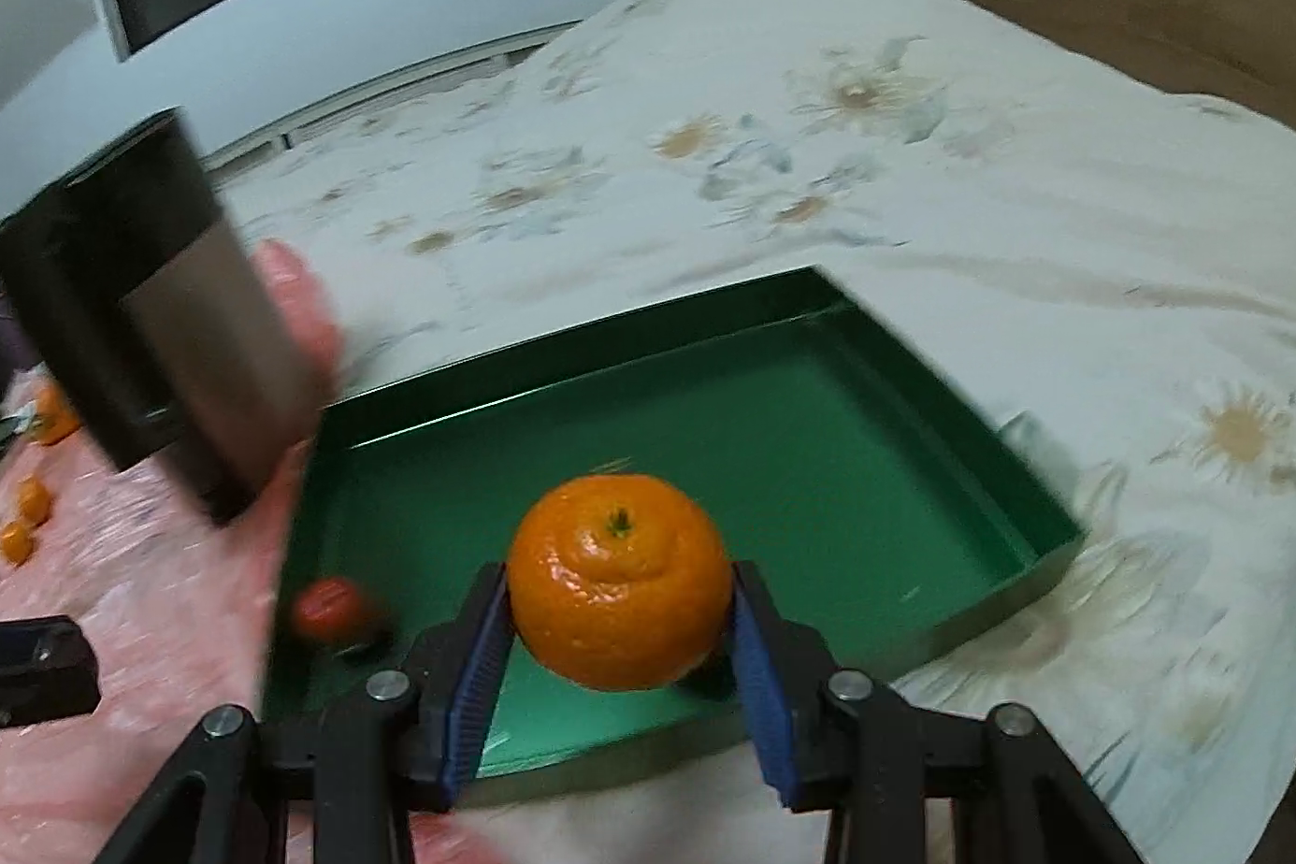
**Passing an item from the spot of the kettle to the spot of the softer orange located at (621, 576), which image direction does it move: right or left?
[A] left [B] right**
B

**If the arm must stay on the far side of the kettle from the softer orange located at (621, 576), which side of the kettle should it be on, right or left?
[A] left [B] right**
A

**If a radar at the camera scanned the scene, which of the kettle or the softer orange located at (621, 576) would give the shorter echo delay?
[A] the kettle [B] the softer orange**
B

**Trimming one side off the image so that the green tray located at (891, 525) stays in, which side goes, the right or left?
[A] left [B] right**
A

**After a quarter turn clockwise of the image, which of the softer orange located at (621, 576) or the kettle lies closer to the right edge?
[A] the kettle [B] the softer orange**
A

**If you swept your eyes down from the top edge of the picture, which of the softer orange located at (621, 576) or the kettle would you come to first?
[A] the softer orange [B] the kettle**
B

